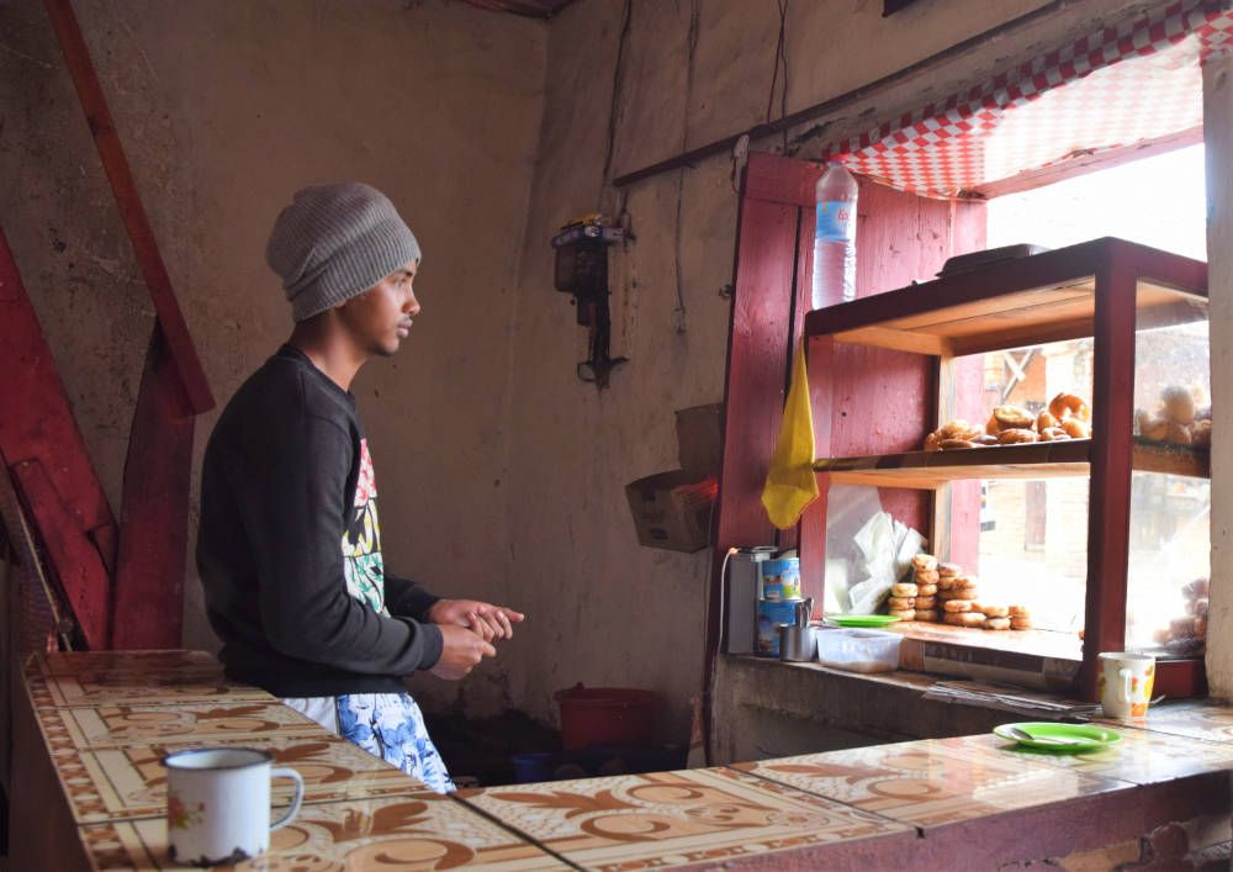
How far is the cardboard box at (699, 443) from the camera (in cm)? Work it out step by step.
Edges: (702, 404), (701, 474)
True span ≈ 24.2 cm
Apparent span = √((702 - 701)² + (474 - 404)²) = 70 px
Focal length ≈ 1110 px
Distance from the camera = focal length · true span / apparent span = 1110 · 24.2 / 70 = 383.7 cm
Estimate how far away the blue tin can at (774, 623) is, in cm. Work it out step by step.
Edges: (777, 599), (777, 655)
True span ≈ 15.7 cm
Apparent span = 655 - 599 = 56 px
Distance from the camera = focal length · true span / apparent span = 1110 · 15.7 / 56 = 311.2 cm
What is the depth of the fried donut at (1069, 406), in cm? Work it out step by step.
Edges: (1047, 407), (1090, 409)
True span ≈ 11.4 cm
Apparent span = √((1090 - 1047)² + (409 - 407)²) = 43 px
Distance from the camera = focal length · true span / apparent span = 1110 · 11.4 / 43 = 294.3 cm
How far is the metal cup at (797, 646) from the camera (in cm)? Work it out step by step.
Edges: (797, 625), (797, 662)
True span ≈ 10.2 cm
Apparent span = 662 - 625 = 37 px
Distance from the camera = focal length · true span / apparent span = 1110 · 10.2 / 37 = 306.0 cm
